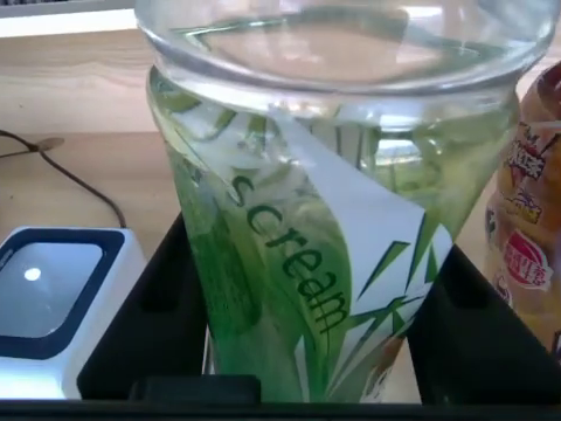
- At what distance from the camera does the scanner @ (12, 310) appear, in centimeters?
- About 18.4 cm from the camera.
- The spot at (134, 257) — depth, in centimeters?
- It's 23.3 cm away.
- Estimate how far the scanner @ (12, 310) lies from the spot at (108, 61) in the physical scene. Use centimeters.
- About 37.2 cm.
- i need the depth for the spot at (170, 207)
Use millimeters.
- 362 mm from the camera.
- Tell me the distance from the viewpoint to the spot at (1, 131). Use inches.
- It's roughly 19.7 in from the lens.
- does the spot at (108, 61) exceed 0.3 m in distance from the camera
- yes
